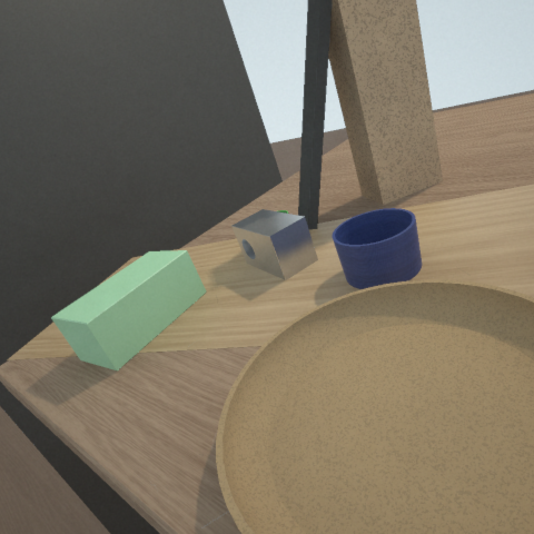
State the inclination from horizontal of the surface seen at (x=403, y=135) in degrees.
about 90 deg

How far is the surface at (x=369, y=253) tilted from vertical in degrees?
about 2 deg

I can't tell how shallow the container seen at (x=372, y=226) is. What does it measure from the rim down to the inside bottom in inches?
about 1.4 inches

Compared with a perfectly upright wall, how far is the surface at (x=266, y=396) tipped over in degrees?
about 55 deg

